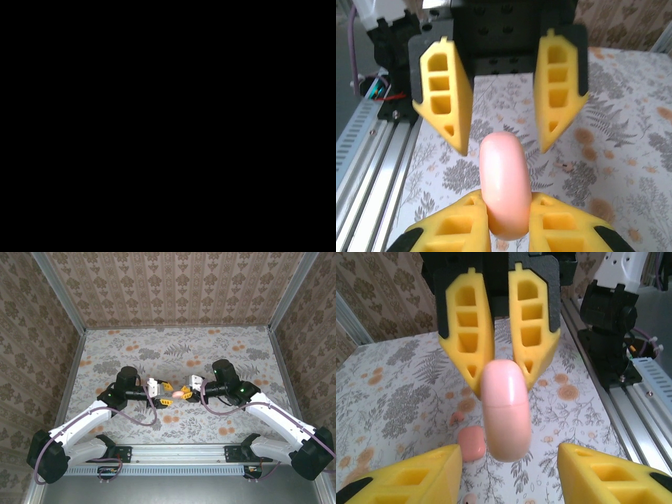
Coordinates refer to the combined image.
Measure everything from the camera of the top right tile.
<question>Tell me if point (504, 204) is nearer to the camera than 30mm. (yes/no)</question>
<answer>No</answer>
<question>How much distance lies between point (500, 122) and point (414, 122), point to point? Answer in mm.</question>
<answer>About 167mm</answer>
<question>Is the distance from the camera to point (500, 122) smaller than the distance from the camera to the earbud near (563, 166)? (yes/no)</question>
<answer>No</answer>
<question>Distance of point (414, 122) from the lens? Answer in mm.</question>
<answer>About 390mm</answer>
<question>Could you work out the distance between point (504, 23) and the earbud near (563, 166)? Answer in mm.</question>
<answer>About 285mm</answer>
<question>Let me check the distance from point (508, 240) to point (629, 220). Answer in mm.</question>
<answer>About 322mm</answer>
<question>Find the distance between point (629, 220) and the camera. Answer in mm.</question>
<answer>About 317mm</answer>
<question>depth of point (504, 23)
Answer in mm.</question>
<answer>About 128mm</answer>
